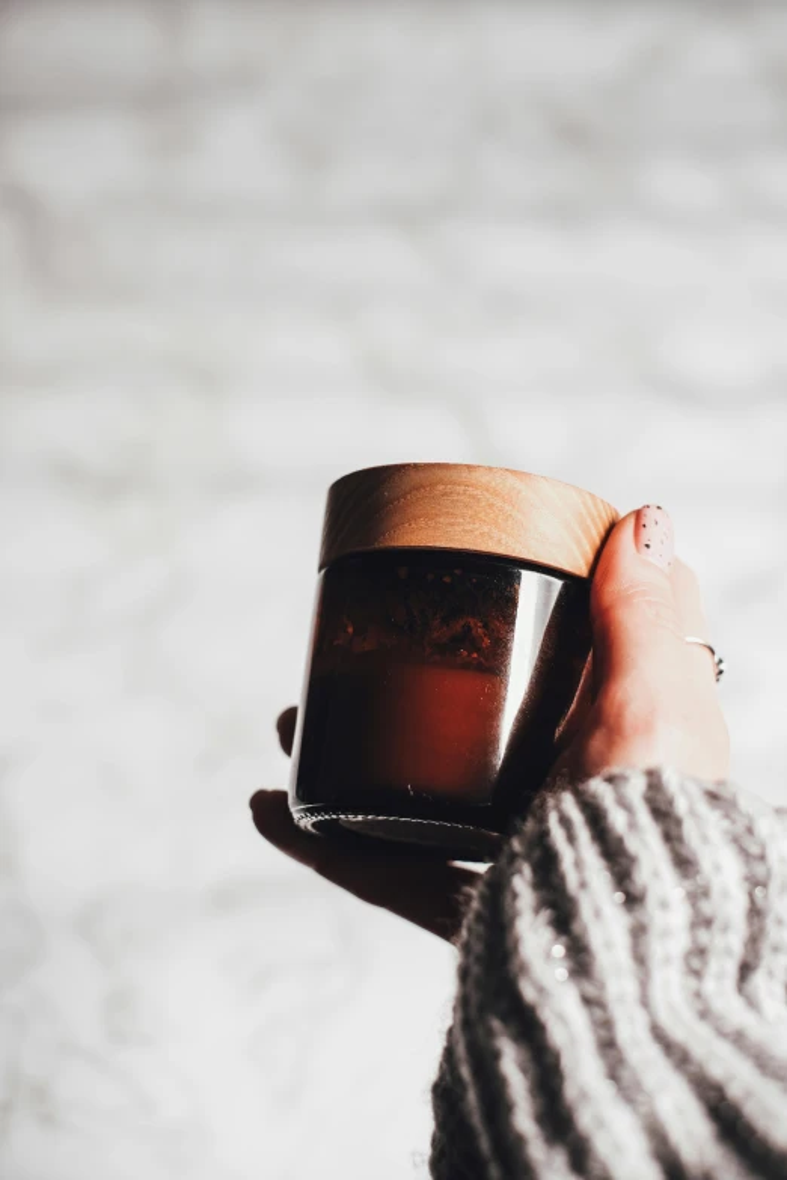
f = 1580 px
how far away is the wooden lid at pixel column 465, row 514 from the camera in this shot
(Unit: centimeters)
42.0 cm
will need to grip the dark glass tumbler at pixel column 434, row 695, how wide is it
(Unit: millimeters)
73 mm
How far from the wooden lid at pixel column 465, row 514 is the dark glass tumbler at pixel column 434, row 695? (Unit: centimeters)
4.9 cm
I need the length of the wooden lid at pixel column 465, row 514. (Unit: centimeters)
7.8 cm
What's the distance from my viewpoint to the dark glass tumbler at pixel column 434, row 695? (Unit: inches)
16.1 in
